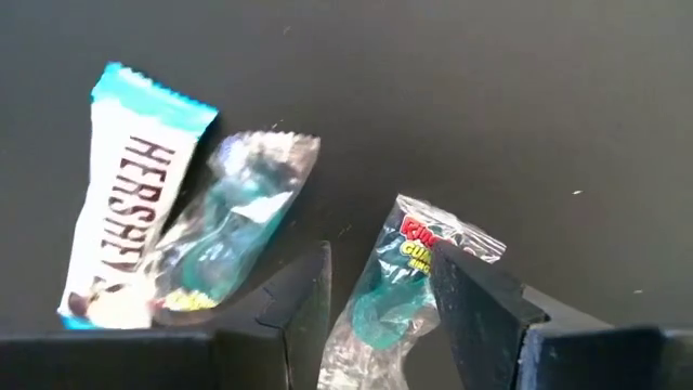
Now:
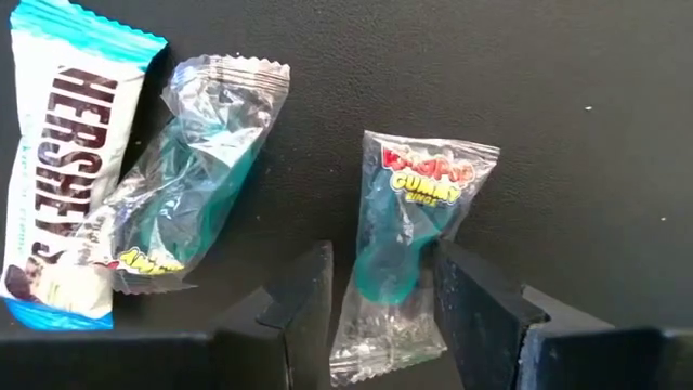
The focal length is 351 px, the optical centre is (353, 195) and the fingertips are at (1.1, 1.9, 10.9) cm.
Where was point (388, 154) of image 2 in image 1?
[407, 224]
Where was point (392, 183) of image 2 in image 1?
[402, 248]
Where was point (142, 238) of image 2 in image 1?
[184, 279]
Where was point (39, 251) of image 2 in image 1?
[97, 283]
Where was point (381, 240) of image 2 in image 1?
[384, 290]
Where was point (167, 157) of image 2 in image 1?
[209, 212]
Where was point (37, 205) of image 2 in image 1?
[101, 246]
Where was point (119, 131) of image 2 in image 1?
[172, 188]
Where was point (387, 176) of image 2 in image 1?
[400, 240]
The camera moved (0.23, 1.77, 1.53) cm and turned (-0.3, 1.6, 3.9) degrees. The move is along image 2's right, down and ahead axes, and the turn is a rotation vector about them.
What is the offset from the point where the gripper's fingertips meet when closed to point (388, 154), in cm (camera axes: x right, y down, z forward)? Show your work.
Match in image 1: (407, 224)
Lens distortion: small
Without the rotation = (407, 224) rotated by (0.3, -1.6, -3.9) degrees = (399, 219)
Parallax in y = 219 - 154 = 65 px
Pixels from centre = 219 - 195 = 24 px
Depth = (focal length * move down - pixels from centre * move ahead) / parallax = (351 * 1.77 - 24 * 1.53) / 65 = (621.27 - 36.72) / 65 = 584.55 / 65 = 9.0 cm
Right of the camera = (x - centre x) * depth / focal length = (388 - 353) * 9.0 / 351 = 0.9 cm
Down from the camera = (y - centre y) * depth / focal length = (154 - 195) * 9.0 / 351 = -1.1 cm
From the fingertips = (right, down, depth) - fingertips = (0.9, -1.1, 9.0) - (1.1, 1.9, 10.9) = (-0.2, -3.0, -1.9) cm
Between the fingers? no
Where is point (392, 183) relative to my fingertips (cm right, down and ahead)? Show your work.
Match in image 1: (402, 248)
Lens distortion: small
Without the rotation = (402, 248) rotated by (0.3, -1.6, -3.9) degrees = (395, 243)
Parallax in y = 243 - 183 = 60 px
Pixels from centre = 243 - 195 = 48 px
Depth = (focal length * move down - pixels from centre * move ahead) / parallax = (351 * 1.77 - 48 * 1.53) / 60 = (621.27 - 73.44) / 60 = 547.83 / 60 = 9.1 cm
Right of the camera = (x - centre x) * depth / focal length = (392 - 353) * 9.1 / 351 = 1.0 cm
Down from the camera = (y - centre y) * depth / focal length = (183 - 195) * 9.1 / 351 = -0.3 cm
From the fingertips = (right, down, depth) - fingertips = (1.0, -0.3, 9.1) - (1.1, 1.9, 10.9) = (-0.1, -2.2, -1.8) cm
Between the fingers? no
